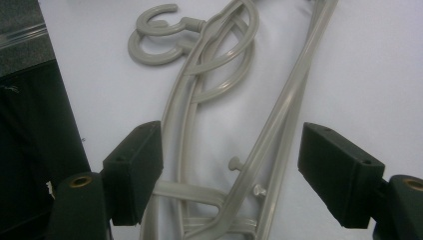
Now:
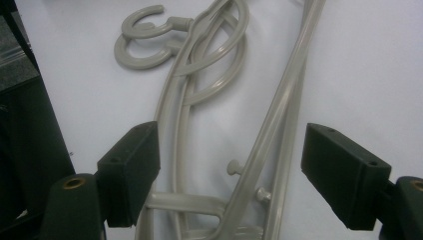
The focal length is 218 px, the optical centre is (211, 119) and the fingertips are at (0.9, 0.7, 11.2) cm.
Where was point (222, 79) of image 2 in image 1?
[229, 81]
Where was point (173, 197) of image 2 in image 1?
[176, 186]
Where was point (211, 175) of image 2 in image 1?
[214, 169]
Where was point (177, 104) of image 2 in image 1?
[185, 102]
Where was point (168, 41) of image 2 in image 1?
[180, 40]
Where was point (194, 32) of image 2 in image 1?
[205, 34]
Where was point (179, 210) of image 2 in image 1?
[181, 198]
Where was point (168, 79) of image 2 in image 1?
[178, 77]
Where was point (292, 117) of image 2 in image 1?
[292, 120]
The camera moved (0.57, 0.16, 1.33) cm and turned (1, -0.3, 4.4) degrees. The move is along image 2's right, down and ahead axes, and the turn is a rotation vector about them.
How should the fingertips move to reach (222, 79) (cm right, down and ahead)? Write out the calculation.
Same point in image 1: (229, 81)
Lens distortion: small
Corrected for the turn = (229, 81) rotated by (-1, 0.3, -4.4) degrees = (227, 84)
Shift in x = 227 - 222 = 5 px, too small to triangulate
Depth by eye ≈ 20.1 cm
Right of the camera = (x - centre x) * depth / focal length = (222 - 211) * 20.1 / 218 = 1.0 cm
Down from the camera = (y - centre y) * depth / focal length = (79 - 119) * 20.1 / 218 = -3.7 cm
Offset = (right, down, depth) - fingertips = (1.0, -3.7, 20.1) - (0.9, 0.7, 11.2) = (0.1, -4.4, 8.9) cm
Between the fingers? no
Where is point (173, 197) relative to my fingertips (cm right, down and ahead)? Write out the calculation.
Same point in image 1: (176, 186)
Lens distortion: small, but the parallax is too slight for a reliable depth
Depth by eye ≈ 14.5 cm
Right of the camera = (x - centre x) * depth / focal length = (173 - 211) * 14.5 / 218 = -2.5 cm
Down from the camera = (y - centre y) * depth / focal length = (197 - 119) * 14.5 / 218 = 5.2 cm
Offset = (right, down, depth) - fingertips = (-2.5, 5.2, 14.5) - (0.9, 0.7, 11.2) = (-3.4, 4.5, 3.3) cm
Between the fingers? no
